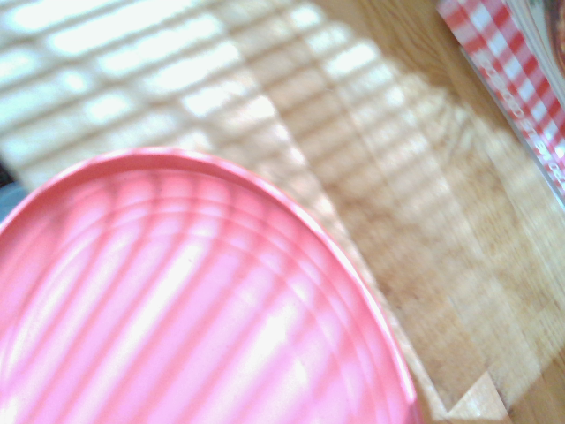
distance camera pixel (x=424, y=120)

Pixel (x=424, y=120) sits about 40.2 centimetres away.

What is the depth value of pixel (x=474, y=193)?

Its depth is about 41.8 centimetres.

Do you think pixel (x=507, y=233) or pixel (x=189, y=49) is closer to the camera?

Pixel (x=189, y=49) is the nearer one.

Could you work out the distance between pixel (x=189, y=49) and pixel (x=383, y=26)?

I get 15.0 centimetres.

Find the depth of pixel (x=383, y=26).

I'd estimate 39.3 centimetres.

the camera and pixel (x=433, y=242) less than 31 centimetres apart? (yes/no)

no

